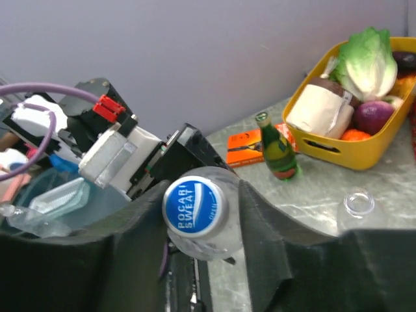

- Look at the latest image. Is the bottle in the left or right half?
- right
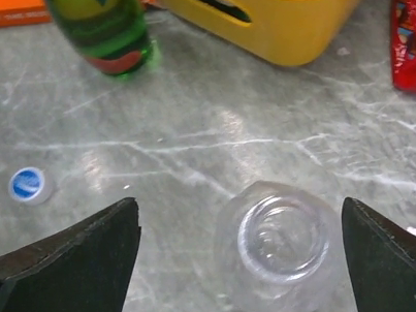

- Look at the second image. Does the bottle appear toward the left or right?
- left
